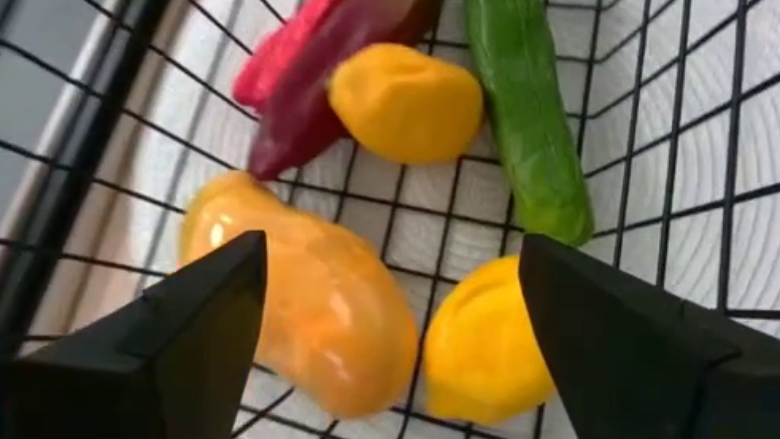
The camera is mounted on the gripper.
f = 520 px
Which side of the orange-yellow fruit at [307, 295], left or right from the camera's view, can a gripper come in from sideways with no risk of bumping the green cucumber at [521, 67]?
left
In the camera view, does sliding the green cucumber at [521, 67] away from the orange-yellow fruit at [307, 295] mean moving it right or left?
right
